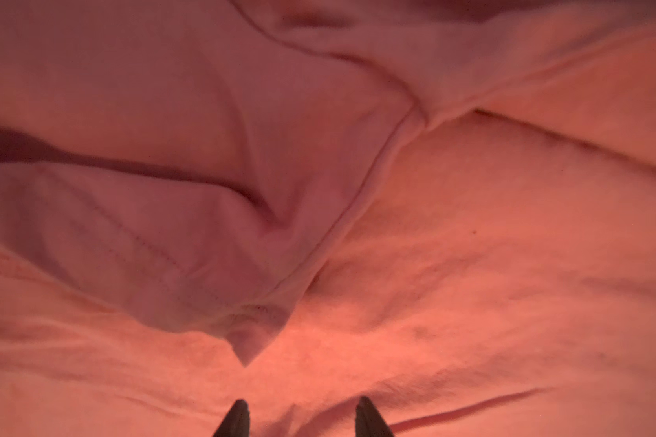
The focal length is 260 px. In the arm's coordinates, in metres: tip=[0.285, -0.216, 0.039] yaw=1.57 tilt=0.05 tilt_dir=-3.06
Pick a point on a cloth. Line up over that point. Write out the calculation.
Cloth: at (490, 305)
Where the gripper would land: (299, 339)
Offset right in the picture ≈ 0.080 m
Offset up in the picture ≈ 0.020 m
Picture right, in the arm's axes = (cos(yaw), sin(yaw)) = (cos(1.57), sin(1.57)) = (0.001, 1.000)
Picture up, in the arm's axes = (-sin(yaw), cos(yaw)) = (-1.000, 0.001)
Move = offset right * picture right + offset up * picture up = 0.080 * (0.001, 1.000) + 0.020 * (-1.000, 0.001) = (-0.020, 0.080) m
Target = tip + move = (0.285, -0.216) + (-0.020, 0.080) = (0.265, -0.136) m
Length of the move = sqrt((-0.020)^2 + 0.080^2) = 0.082 m
Lined up to begin with (within 0.02 m)? 0.082 >= 0.02, so no
